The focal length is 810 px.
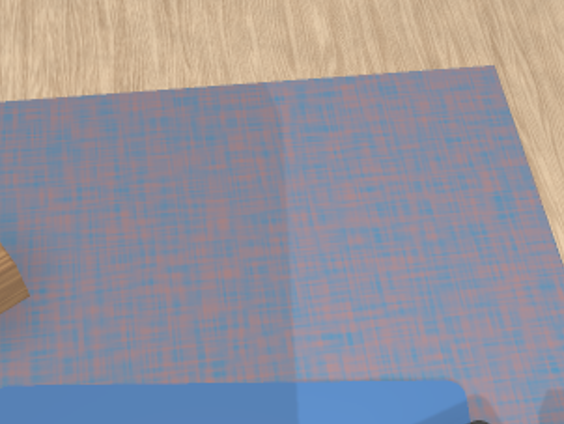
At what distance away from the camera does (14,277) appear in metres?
0.47

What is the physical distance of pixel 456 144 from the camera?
0.58 metres

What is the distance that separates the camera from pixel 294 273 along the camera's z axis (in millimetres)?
520

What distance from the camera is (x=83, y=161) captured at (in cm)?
55.1

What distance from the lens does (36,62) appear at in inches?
61.08

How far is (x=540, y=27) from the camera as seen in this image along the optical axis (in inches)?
67.05
